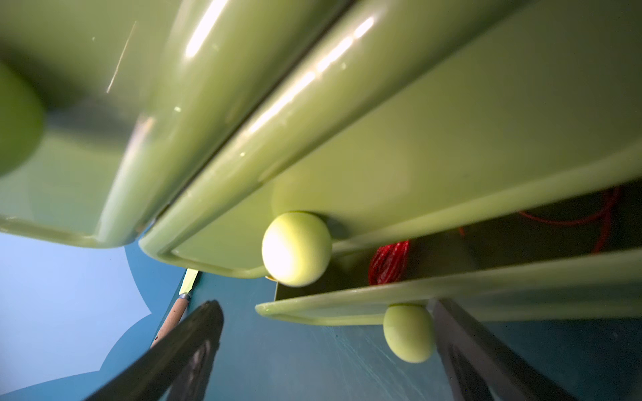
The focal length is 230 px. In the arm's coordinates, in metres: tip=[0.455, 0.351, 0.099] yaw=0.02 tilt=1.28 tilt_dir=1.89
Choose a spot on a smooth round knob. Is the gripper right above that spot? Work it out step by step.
Smooth round knob: at (408, 333)
Where the gripper would land: (413, 344)
Gap right in the picture ≈ 0.022 m, after correcting for the viewing angle (in raw pixels, the point is left of the landing spot)
Gap up in the picture ≈ -0.003 m
Picture right, in the arm's axes = (cos(yaw), sin(yaw)) = (cos(0.02), sin(0.02)) = (1.000, 0.020)
Picture up, in the arm's axes = (-sin(yaw), cos(yaw)) = (-0.020, 1.000)
Move = gap right × picture right + gap up × picture up = 0.022 × (1.000, 0.020) + (-0.003) × (-0.020, 1.000) = (0.022, -0.003) m
Target = tip + move = (0.455, 0.351) + (0.022, -0.003) = (0.477, 0.348) m
Length of the move = √(0.022² + (-0.003)²) = 0.022 m
Lined up (within 0.02 m)? 0.022 ≥ 0.02, so no
